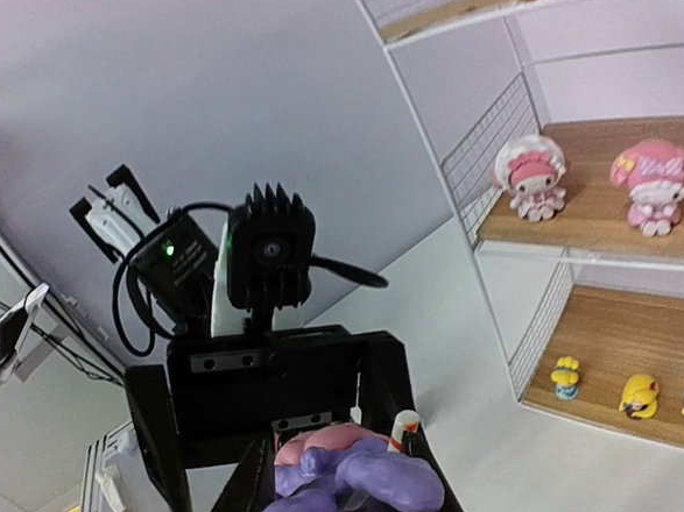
1. Which sits in front relative to the camera, the surface at [513, 454] or the surface at [14, 303]?
surface at [513, 454]
2. Which sits in front relative to the camera, the surface at [73, 489] or the surface at [281, 83]?
surface at [281, 83]
3. Which sits in front relative to the camera, the surface at [640, 251] or the surface at [478, 357]?
surface at [640, 251]
4. The surface at [276, 214] to the surface at [640, 251], how far? Measure in centimeters. Just the number.
21.8
